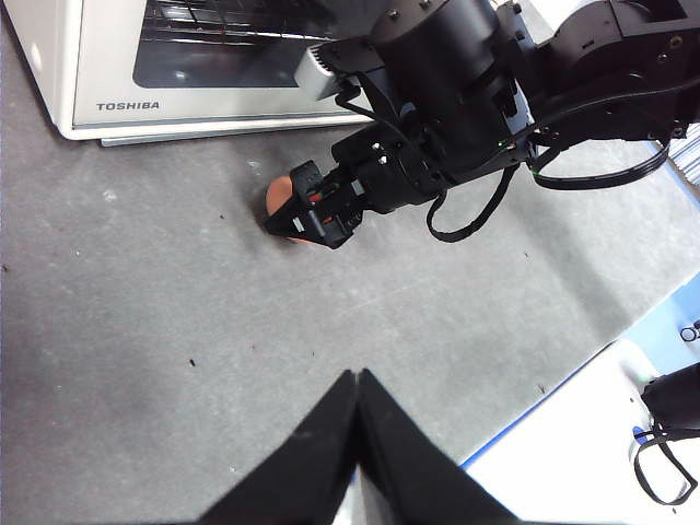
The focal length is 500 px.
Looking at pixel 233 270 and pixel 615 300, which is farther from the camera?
pixel 615 300

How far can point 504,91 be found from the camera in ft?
0.875

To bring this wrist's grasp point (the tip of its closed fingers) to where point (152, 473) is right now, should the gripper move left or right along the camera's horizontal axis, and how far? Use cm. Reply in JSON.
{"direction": "left", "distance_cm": 11.9}

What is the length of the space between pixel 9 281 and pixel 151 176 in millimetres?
125

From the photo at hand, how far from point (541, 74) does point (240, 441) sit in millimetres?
279

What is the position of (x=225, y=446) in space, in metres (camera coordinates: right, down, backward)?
(-0.083, 0.115, -0.312)

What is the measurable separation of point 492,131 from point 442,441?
0.793ft

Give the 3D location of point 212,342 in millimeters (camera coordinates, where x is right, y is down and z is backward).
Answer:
(-100, 55, -340)

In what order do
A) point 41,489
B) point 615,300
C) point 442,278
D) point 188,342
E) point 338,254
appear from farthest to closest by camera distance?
point 615,300
point 442,278
point 338,254
point 188,342
point 41,489

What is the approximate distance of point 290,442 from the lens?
87 millimetres

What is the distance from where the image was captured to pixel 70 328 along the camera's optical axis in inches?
11.88

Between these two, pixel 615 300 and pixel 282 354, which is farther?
pixel 615 300

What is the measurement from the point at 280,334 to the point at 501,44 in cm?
23.9

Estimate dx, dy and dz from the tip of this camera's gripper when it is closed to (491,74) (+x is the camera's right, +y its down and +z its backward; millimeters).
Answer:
(69, -129, -139)

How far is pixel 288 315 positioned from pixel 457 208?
0.260 meters

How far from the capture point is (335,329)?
0.394m

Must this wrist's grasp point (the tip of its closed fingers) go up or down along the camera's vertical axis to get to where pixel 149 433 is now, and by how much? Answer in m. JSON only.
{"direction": "down", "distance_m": 0.071}

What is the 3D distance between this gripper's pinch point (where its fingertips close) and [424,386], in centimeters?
30.0

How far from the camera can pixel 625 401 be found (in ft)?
1.671

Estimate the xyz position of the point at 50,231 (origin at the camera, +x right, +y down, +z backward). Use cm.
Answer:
(-20.0, -2.1, -32.4)

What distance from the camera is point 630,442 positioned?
48.3cm

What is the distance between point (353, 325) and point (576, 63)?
24.4 centimetres

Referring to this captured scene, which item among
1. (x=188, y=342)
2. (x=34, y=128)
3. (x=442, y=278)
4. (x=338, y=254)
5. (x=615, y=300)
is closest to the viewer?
(x=188, y=342)

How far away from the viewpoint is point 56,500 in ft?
0.847

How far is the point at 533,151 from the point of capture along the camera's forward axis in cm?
29.8

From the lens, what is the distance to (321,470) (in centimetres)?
7.8

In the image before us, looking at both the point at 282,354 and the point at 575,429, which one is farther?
the point at 575,429
